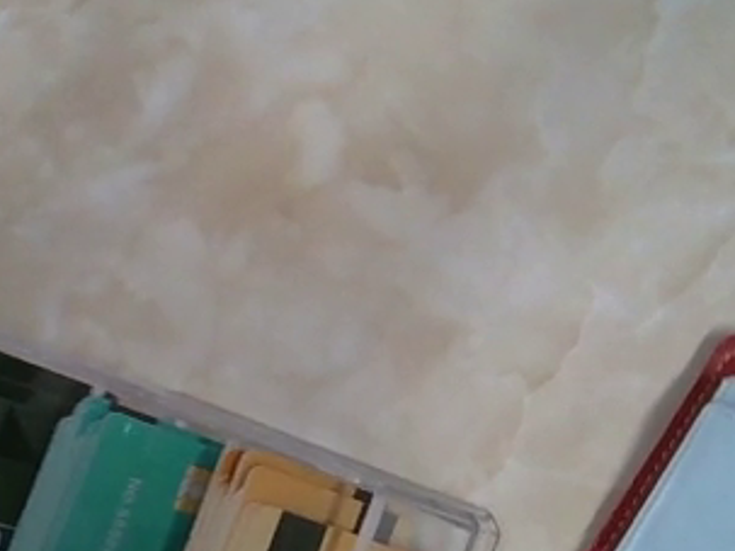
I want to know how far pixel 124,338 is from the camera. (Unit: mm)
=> Pixel 124,338 has a depth from the camera of 275 mm.
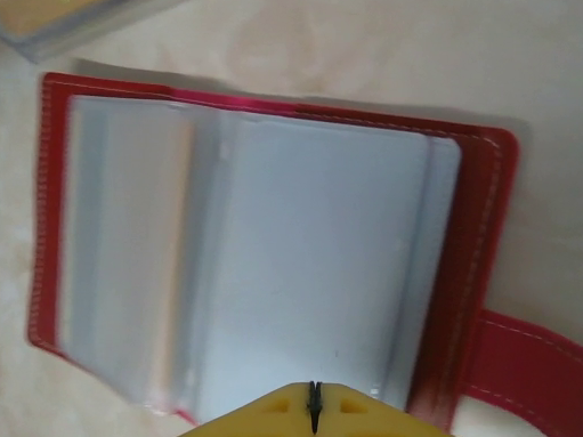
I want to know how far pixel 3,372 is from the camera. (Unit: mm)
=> Pixel 3,372 has a depth from the camera of 199 mm.
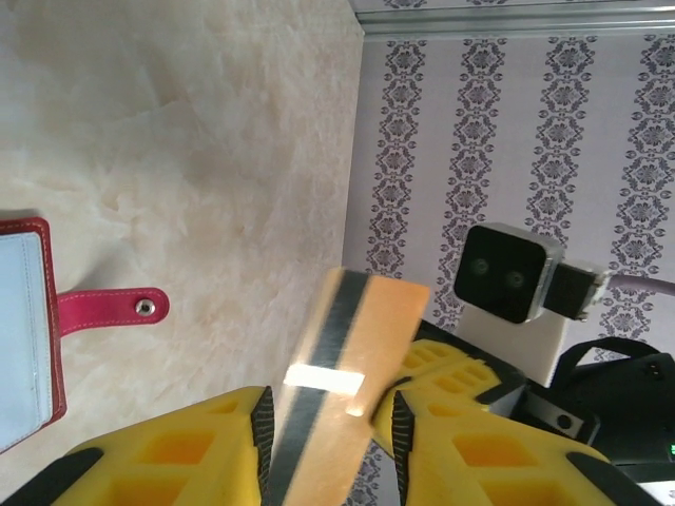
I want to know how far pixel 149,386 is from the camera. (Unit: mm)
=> Pixel 149,386 has a depth from the camera of 282 mm.
